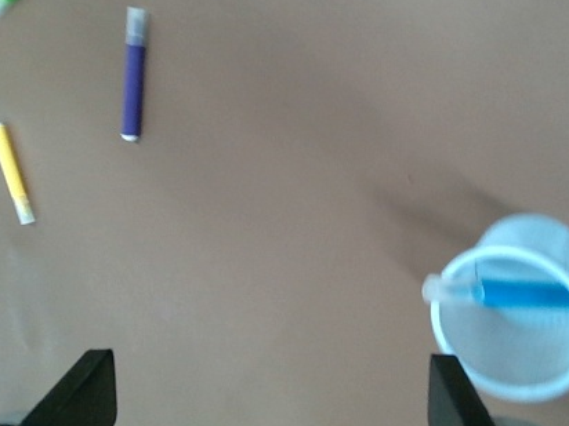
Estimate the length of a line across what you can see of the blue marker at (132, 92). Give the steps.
True span ≈ 13.1 cm
Edge pixels: (130, 141), (137, 9)
Apparent span = √((137 - 130)² + (141 - 9)²) = 132 px
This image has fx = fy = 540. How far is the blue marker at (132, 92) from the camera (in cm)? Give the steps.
Depth = focal length · true span / apparent span = 540 · 13.1 / 132 = 53.6 cm
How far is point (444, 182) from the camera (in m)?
0.40
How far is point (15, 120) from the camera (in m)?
0.65
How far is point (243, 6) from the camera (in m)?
0.46
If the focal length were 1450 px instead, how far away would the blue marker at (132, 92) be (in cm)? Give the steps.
Depth = focal length · true span / apparent span = 1450 · 13.1 / 132 = 143.9 cm
